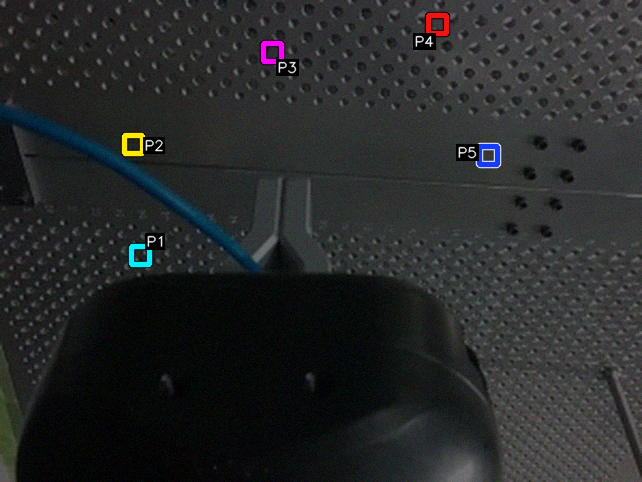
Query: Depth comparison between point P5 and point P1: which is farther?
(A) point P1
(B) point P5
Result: A
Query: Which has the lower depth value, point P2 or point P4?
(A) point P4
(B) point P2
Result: A
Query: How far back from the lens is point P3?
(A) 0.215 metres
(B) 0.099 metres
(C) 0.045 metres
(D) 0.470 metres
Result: D
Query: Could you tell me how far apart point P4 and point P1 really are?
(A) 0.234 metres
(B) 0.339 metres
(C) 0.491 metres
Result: B
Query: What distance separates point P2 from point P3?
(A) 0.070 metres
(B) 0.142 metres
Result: B
